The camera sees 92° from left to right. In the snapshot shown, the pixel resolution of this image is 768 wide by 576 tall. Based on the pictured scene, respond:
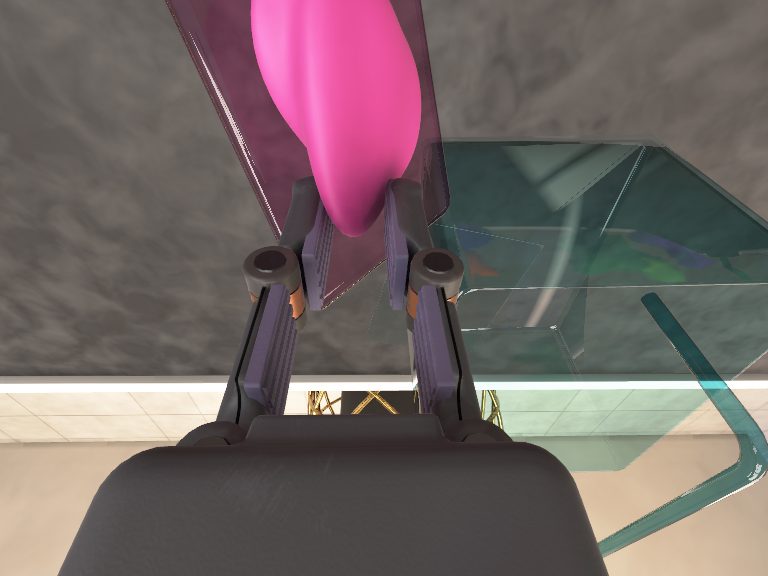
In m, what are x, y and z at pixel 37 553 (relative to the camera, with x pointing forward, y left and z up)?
(1.906, 1.771, -1.357)

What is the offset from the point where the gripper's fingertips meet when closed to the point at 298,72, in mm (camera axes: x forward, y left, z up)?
(-37, 13, 35)

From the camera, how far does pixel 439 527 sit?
1.89 inches

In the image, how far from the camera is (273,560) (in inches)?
1.77

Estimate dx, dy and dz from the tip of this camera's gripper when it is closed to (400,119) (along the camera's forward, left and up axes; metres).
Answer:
(-0.007, -0.015, 0.036)

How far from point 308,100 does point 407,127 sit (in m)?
0.050

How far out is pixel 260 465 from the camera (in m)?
0.053

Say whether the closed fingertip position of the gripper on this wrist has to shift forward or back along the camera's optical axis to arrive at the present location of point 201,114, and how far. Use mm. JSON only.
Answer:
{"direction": "forward", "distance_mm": 158}

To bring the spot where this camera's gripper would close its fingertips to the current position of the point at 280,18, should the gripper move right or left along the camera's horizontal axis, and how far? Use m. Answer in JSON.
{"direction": "left", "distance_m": 0.018}

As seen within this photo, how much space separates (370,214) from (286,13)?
0.060 metres

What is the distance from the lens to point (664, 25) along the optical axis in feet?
0.851

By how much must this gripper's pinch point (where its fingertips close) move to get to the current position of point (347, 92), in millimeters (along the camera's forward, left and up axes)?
(-34, 0, 31)

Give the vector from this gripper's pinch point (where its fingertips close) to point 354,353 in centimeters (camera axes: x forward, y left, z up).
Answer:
(38.7, 3.2, -11.3)

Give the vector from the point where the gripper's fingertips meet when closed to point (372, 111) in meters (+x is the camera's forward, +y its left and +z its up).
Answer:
(-0.024, -0.006, 0.031)

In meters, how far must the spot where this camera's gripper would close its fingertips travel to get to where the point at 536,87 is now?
0.237

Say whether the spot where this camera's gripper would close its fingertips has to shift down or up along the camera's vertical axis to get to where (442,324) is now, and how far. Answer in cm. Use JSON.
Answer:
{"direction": "down", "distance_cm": 3.0}

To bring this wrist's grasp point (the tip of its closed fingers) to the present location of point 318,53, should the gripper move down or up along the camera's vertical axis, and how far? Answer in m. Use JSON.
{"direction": "up", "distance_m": 0.037}

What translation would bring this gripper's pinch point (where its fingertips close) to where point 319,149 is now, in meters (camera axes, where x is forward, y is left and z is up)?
(-0.033, 0.008, 0.016)

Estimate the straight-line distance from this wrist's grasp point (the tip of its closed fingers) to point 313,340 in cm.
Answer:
38.4

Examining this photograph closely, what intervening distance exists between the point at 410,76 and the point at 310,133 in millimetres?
53
